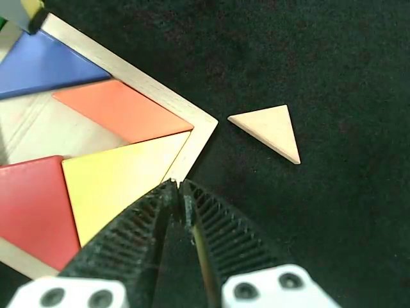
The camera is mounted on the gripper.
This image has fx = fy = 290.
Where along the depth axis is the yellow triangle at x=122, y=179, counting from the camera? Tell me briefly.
156 millimeters or so.
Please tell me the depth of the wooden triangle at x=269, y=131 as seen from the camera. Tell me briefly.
It's about 168 millimeters away.
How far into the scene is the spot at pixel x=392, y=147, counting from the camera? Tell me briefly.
183 millimeters or so.
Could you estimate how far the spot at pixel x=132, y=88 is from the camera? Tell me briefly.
That's 161 millimeters.
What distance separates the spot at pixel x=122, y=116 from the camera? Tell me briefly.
Depth: 159 millimeters.
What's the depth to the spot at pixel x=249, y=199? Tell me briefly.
The spot at pixel x=249, y=199 sits about 171 millimeters away.
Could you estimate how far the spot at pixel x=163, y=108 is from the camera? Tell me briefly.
About 162 millimeters.
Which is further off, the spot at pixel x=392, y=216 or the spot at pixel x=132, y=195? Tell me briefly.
The spot at pixel x=392, y=216 is more distant.
